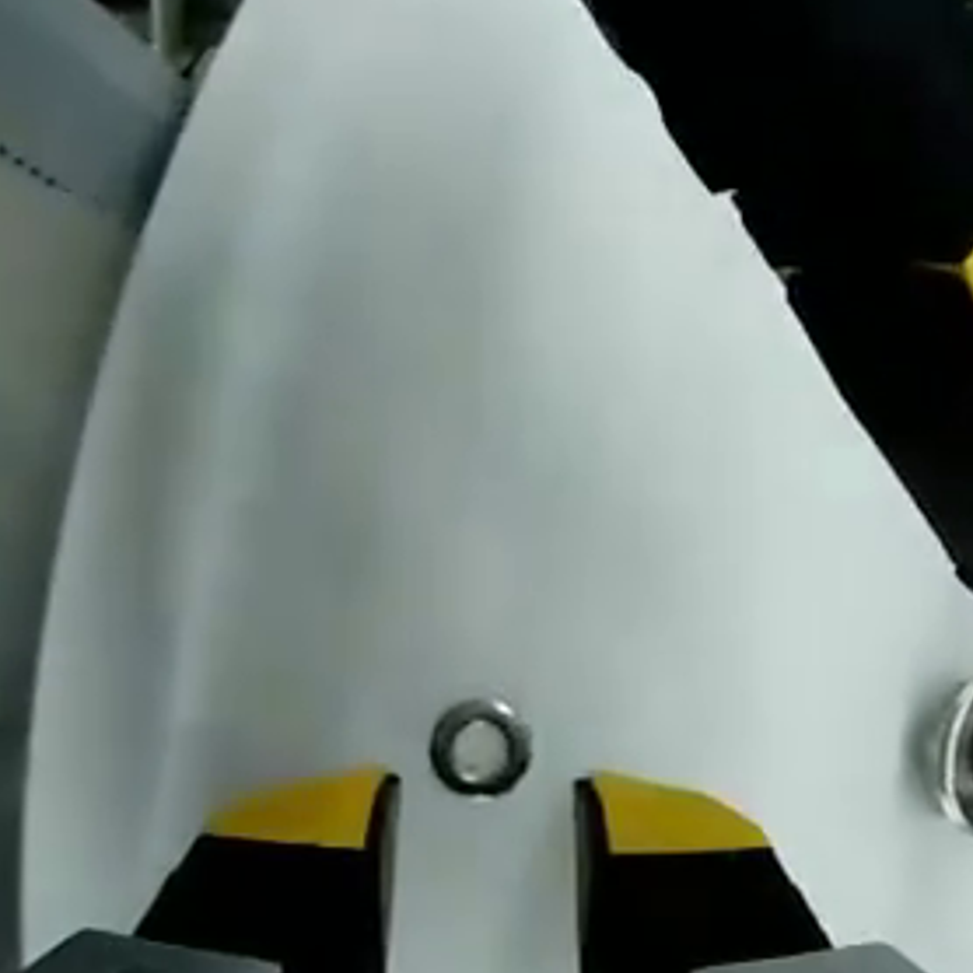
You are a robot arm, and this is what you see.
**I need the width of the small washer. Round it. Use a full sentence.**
The real-world width of the small washer is close to 2 centimeters.

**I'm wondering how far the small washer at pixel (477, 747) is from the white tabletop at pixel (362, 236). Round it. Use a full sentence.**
Measured point to point, the white tabletop and the small washer are 12 centimeters apart.

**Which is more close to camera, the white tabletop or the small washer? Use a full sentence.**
Between the white tabletop and the small washer, the lens is nearest to the small washer.

